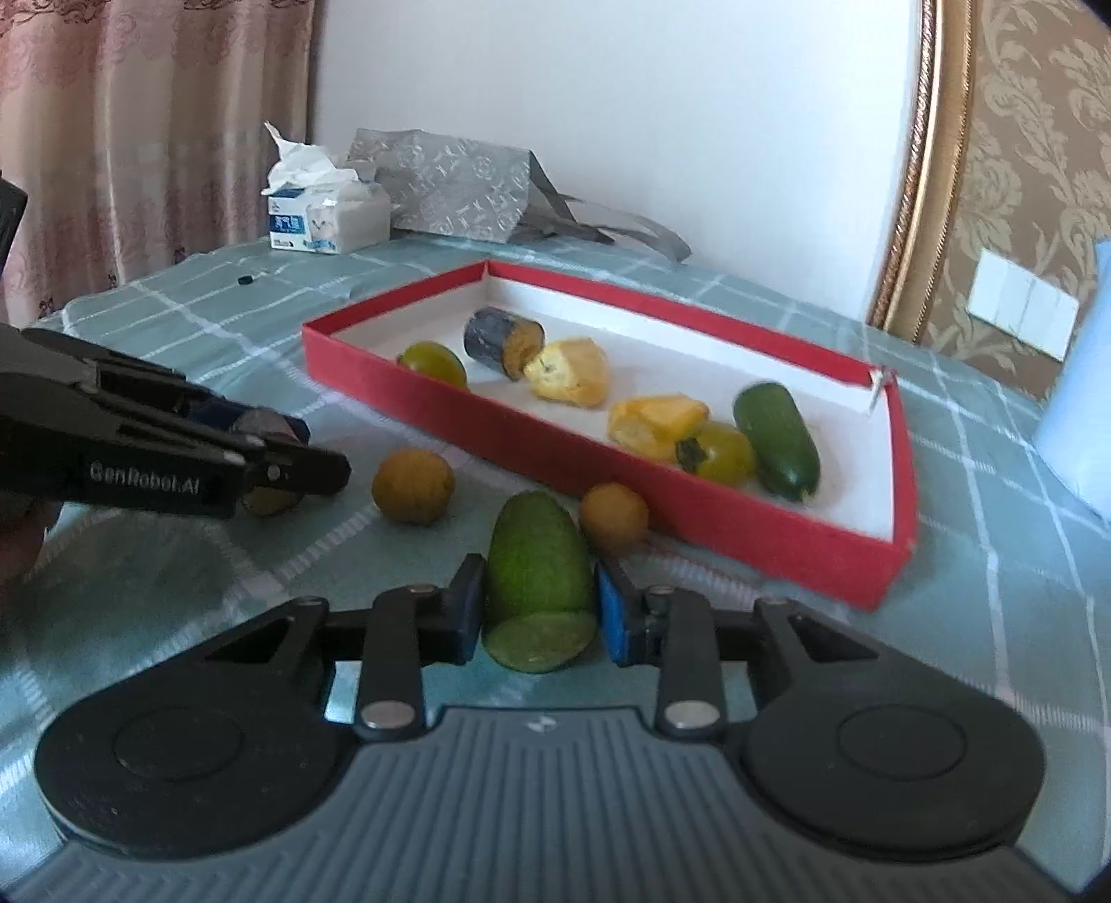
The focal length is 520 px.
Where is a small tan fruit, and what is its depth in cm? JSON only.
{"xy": [611, 512], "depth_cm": 18.1}
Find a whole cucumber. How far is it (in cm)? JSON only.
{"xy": [765, 412], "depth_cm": 23.4}
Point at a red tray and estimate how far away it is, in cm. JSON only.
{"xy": [850, 540], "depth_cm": 15.7}
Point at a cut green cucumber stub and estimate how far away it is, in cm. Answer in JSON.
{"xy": [534, 644], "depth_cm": 12.0}
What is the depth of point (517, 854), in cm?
3.6
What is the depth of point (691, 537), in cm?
19.3
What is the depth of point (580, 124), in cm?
74.8
